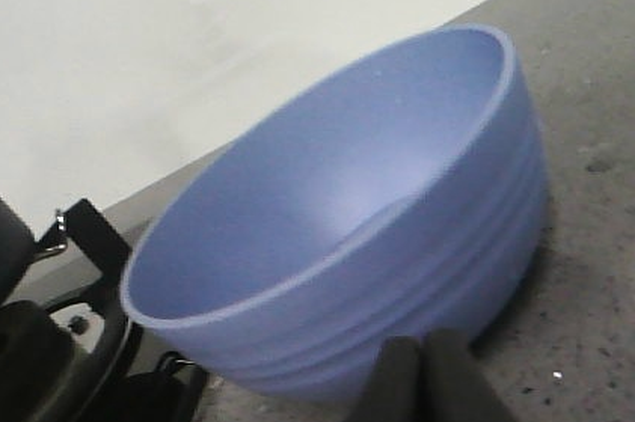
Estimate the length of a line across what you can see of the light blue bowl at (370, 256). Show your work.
True size ≈ 11.8 cm
Edge pixels: (154, 329), (538, 137)
Apparent size = √((538 − 154)² + (329 − 137)²) = 429 px
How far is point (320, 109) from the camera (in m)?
0.31
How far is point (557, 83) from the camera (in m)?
0.37
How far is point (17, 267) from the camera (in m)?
0.35
